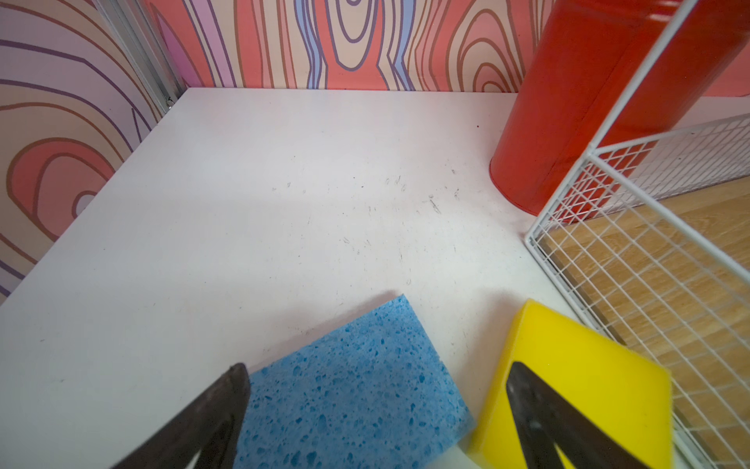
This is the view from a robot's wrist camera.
(1) If the wrist camera were rolled a half turn about its viewing axis before the shot, which side of the thin speckled blue sponge @ [355, 403] would the yellow sponge @ [610, 383] appear on, right or left?
Solution: left
(2) With x increasing toward the image's left edge, which of the yellow sponge @ [610, 383] or the thin speckled blue sponge @ [355, 403] has the larger x?
Solution: the thin speckled blue sponge
